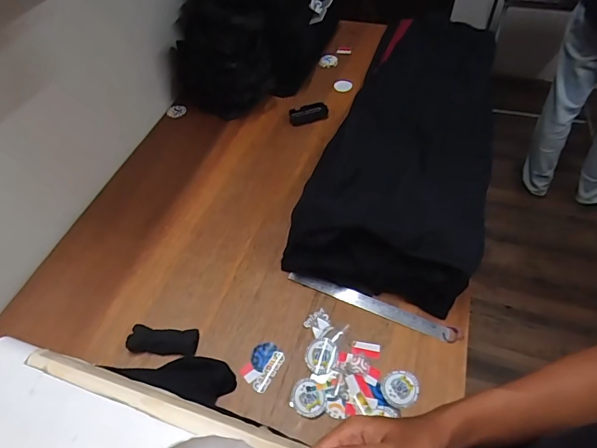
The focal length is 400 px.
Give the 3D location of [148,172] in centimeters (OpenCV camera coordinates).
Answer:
(-38.9, -13.5, 104.5)

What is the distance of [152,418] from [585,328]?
167.0cm

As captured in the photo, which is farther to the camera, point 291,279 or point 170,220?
point 170,220

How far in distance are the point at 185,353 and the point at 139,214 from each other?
14.93 inches

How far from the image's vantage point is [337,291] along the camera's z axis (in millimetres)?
820

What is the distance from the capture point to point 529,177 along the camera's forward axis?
1.950m

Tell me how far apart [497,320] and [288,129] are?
1.148 meters

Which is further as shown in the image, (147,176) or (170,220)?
(147,176)

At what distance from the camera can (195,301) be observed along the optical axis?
2.633 ft

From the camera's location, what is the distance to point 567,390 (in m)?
0.393

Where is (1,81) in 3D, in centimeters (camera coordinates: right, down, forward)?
(-61.3, -29.3, 83.1)

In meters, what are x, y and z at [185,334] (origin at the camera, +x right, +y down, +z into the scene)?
(-0.211, 0.206, 0.751)

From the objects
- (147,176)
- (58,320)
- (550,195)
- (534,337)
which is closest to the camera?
(58,320)

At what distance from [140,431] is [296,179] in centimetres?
68.0

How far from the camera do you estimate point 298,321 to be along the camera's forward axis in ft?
2.556

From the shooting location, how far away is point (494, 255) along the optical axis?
176.4cm

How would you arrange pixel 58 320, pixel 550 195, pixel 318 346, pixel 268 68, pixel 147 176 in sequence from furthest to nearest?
pixel 550 195 > pixel 268 68 > pixel 147 176 > pixel 58 320 > pixel 318 346

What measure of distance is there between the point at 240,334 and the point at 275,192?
0.381m

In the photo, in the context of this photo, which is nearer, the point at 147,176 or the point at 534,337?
the point at 147,176

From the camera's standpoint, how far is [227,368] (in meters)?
0.718

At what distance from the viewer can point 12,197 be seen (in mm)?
911

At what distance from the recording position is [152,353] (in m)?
0.749

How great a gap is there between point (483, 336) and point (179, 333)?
1268 millimetres
